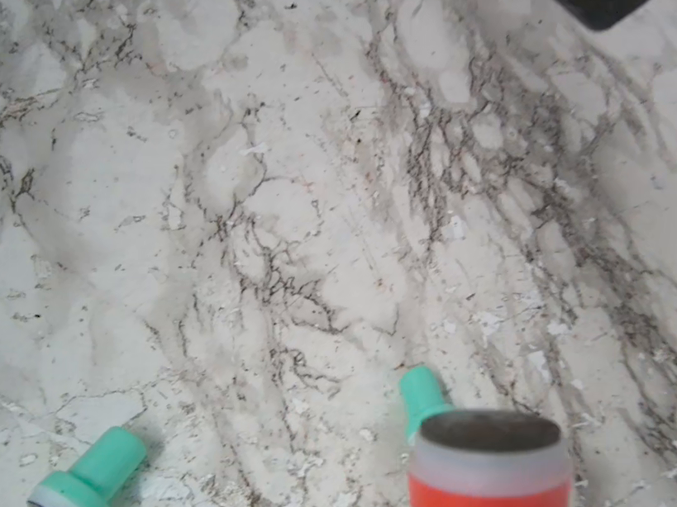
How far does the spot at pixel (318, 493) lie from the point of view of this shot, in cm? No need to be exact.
25 cm
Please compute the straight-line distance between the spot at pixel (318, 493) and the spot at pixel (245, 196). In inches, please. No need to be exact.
6 in
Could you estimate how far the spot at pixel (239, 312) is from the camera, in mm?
293 mm
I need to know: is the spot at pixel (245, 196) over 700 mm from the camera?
no
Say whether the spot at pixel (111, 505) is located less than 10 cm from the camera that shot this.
no
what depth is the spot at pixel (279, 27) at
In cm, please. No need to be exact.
39 cm
